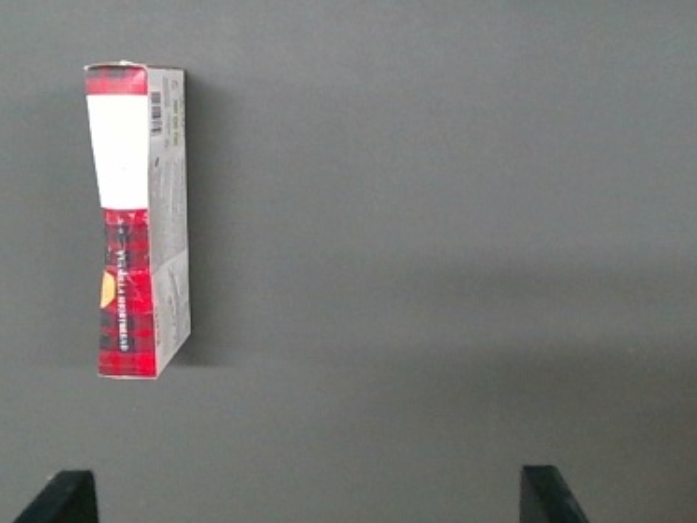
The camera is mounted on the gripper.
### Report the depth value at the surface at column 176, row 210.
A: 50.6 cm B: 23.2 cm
A

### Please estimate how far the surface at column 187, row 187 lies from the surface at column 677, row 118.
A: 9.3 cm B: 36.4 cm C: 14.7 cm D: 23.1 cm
B

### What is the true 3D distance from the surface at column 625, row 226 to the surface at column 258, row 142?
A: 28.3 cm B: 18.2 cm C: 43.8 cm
A

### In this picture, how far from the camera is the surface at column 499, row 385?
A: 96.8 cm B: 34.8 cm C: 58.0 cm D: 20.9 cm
C

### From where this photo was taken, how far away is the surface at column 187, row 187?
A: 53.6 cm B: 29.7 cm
A

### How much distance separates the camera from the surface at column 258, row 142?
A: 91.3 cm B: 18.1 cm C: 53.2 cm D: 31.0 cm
C

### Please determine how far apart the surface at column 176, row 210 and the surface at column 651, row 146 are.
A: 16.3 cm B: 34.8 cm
B

